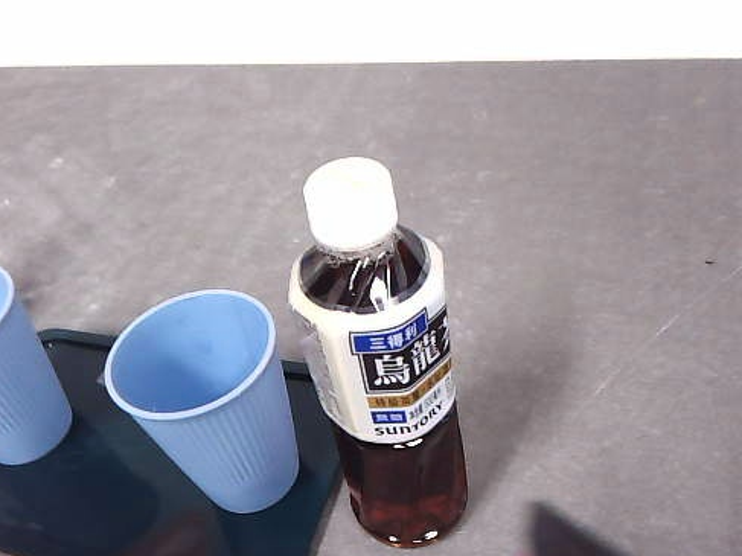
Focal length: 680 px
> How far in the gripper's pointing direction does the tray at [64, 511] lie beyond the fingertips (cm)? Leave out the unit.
24
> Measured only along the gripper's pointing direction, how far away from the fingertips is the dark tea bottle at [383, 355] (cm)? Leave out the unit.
14
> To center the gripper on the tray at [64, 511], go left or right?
left
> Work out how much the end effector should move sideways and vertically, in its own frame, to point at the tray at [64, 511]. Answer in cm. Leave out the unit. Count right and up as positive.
-17, -15
